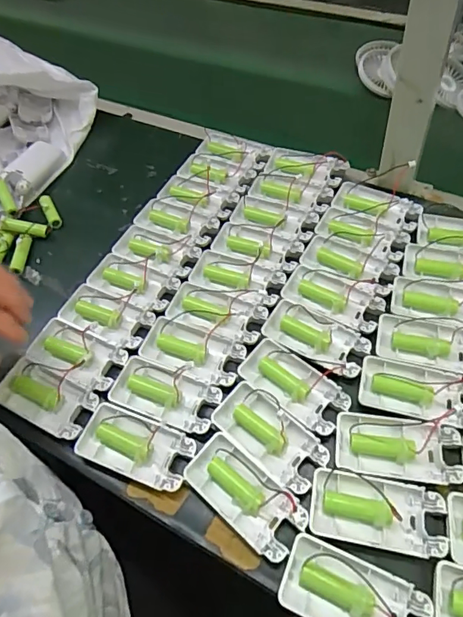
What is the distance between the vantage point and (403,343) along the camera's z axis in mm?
429

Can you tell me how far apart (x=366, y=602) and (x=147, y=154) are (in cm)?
52.8

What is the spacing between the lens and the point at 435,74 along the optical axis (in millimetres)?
415

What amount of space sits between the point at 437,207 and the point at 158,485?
397 millimetres

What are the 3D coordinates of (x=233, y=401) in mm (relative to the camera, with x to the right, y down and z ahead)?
(2, 79, 421)

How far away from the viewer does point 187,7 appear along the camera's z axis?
889 mm

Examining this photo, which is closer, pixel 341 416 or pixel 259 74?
pixel 341 416

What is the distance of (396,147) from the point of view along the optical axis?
493 mm

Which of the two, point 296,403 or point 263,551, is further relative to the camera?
point 296,403

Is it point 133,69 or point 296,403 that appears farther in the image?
point 133,69

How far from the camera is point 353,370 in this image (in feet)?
1.375

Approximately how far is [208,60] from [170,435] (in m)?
0.645

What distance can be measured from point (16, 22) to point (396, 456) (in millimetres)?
1003

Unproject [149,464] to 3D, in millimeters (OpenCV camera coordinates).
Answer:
(-66, 125, 402)

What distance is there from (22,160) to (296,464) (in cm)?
50.0

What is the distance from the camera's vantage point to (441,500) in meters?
0.359

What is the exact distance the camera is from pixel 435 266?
46.7 centimetres

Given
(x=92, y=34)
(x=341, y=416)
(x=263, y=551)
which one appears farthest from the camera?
(x=92, y=34)

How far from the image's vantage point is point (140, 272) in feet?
1.637

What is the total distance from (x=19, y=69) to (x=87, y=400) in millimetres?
417

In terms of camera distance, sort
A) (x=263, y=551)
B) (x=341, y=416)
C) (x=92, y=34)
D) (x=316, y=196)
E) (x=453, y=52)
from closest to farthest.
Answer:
(x=263, y=551) < (x=341, y=416) < (x=316, y=196) < (x=453, y=52) < (x=92, y=34)

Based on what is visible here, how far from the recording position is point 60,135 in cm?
61.3

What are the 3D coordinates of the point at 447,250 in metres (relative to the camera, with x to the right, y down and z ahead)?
(0.222, -0.060, 0.472)
